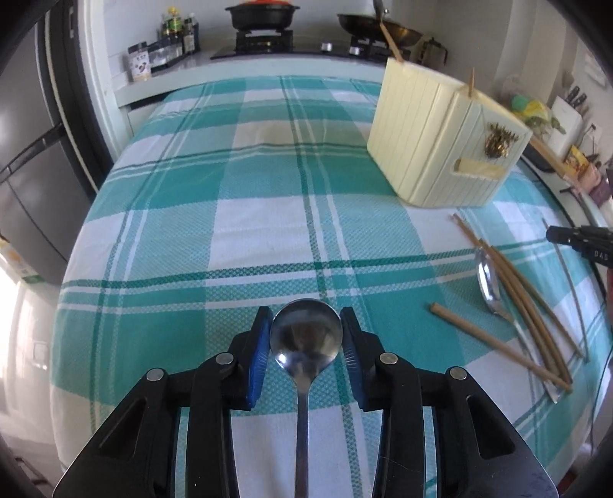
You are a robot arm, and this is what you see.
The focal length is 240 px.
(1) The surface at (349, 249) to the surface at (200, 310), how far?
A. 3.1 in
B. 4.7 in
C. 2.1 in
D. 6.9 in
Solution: B
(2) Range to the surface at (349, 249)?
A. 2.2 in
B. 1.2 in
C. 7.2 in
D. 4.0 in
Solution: C
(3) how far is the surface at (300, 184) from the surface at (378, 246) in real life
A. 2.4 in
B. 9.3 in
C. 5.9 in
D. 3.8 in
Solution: D
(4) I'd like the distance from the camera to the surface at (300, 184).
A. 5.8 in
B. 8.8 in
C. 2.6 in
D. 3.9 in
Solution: B
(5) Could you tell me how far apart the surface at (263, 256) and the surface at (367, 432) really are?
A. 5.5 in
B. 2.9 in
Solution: A
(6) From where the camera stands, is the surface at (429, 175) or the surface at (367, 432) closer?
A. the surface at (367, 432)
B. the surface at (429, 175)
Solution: A
